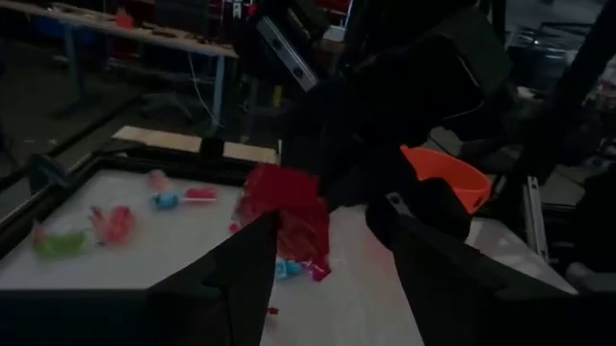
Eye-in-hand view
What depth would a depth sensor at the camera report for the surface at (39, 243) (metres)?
0.32 m
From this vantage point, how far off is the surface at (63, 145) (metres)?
1.97 m
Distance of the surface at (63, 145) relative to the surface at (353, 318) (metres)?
2.34 m
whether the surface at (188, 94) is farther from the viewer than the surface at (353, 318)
yes
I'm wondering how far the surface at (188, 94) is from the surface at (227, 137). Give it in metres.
0.68 m
